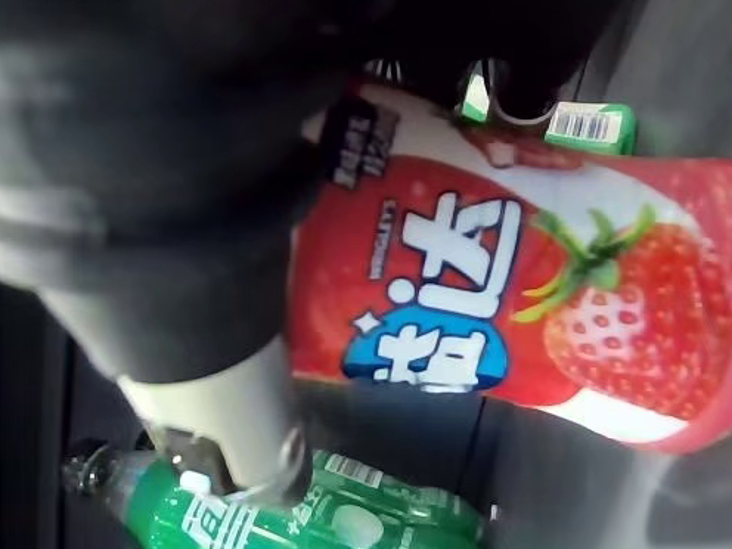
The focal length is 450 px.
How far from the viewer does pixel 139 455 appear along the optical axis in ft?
0.749

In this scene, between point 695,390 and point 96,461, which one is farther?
point 96,461

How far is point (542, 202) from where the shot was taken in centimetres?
7.5

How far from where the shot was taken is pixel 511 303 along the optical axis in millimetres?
75

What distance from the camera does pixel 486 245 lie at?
7.4 cm

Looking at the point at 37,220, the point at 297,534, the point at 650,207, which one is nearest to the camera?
the point at 37,220

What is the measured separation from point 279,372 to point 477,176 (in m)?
0.047

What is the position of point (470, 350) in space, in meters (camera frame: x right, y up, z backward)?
(0.018, -0.013, -0.078)

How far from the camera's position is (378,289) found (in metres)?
0.075

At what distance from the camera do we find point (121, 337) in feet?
0.195

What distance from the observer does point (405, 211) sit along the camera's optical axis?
0.243ft

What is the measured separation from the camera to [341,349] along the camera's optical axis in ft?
0.254

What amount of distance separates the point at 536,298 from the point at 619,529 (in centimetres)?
6.5

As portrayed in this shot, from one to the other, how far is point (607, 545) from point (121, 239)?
0.118m

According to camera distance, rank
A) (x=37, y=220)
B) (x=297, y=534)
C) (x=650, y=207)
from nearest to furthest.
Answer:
(x=37, y=220), (x=650, y=207), (x=297, y=534)

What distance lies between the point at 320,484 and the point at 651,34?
25.7 cm

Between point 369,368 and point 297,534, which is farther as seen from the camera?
point 297,534

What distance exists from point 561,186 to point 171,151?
60 millimetres

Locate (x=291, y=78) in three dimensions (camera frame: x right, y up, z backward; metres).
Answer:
(-0.009, 0.022, -0.051)

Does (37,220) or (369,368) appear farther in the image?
(369,368)

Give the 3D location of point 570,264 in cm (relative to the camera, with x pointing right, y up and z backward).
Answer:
(3.3, 0.2, -7.3)

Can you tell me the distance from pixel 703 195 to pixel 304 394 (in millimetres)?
300

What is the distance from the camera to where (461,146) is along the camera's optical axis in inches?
3.04
